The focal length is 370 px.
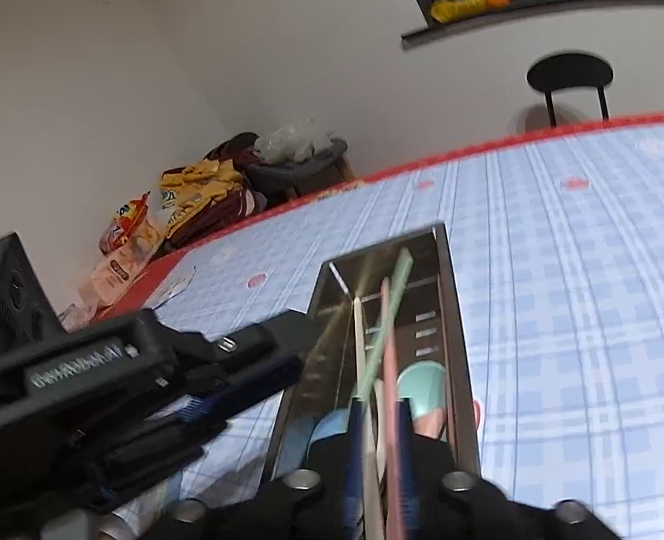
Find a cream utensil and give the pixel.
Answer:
(374,515)

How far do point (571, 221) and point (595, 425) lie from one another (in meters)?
0.18

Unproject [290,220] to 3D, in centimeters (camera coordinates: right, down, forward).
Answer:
(-6.2, -7.4, 54.6)

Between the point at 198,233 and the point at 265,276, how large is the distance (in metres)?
0.54

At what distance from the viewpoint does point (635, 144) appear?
0.29 m

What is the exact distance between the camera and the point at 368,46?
103.9 cm

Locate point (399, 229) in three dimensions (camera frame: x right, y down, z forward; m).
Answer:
(0.066, -0.041, 0.362)

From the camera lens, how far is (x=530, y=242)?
9.80 inches

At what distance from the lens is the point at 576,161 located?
313 mm

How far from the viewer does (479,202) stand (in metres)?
0.33

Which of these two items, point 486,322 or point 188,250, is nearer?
point 486,322

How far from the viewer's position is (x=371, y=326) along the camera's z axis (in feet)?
0.83

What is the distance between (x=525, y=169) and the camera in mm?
345

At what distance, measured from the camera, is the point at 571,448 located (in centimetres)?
12.2

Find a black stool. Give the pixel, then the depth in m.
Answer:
[570,74], 0.723 m

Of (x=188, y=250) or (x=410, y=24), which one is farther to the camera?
(x=410, y=24)

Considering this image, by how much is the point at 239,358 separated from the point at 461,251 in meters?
0.21

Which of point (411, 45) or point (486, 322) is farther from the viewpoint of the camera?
point (411, 45)

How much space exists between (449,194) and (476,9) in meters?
0.89
